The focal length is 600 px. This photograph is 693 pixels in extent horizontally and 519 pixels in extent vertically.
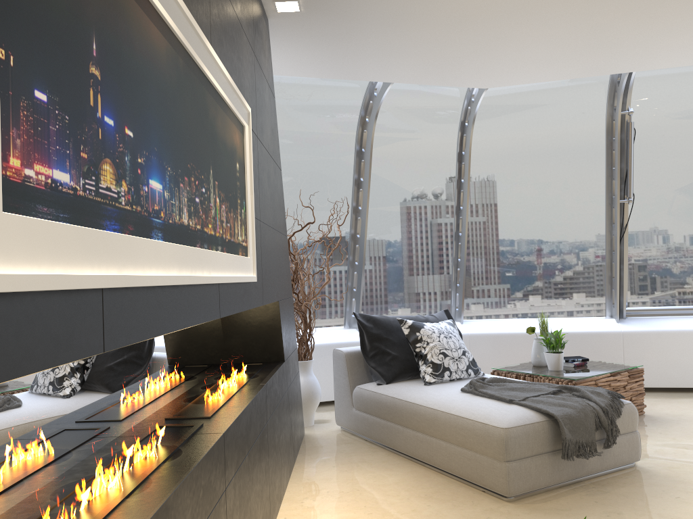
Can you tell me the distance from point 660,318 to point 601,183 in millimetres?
1557

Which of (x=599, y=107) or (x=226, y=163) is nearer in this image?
(x=226, y=163)

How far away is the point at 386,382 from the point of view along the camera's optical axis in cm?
466

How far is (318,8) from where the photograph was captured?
359 centimetres

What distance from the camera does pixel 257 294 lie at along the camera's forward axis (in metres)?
2.91

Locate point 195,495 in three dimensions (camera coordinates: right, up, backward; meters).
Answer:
(-0.43, -0.67, -1.71)

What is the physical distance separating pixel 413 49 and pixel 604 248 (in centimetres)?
347

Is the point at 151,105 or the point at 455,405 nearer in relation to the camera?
the point at 151,105

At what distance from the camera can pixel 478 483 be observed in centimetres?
352

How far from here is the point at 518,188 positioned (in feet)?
21.4

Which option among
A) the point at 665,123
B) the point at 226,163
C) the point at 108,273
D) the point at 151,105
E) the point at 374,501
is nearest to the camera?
the point at 108,273

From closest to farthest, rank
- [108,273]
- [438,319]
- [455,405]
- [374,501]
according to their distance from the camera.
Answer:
[108,273] → [374,501] → [455,405] → [438,319]

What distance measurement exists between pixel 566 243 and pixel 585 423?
339 centimetres

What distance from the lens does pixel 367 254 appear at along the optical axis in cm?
651

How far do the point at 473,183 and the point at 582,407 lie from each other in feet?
11.4

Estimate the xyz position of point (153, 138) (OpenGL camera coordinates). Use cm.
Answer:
(-47, 29, -145)

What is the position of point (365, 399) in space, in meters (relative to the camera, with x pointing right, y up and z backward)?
(0.14, -1.09, -4.65)

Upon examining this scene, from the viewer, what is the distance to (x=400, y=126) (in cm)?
623

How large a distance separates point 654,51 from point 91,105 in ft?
15.1

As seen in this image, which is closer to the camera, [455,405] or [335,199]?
[455,405]

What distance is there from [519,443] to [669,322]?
3.74 metres

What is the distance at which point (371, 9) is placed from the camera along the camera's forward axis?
363 cm

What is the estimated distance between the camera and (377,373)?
4729 mm
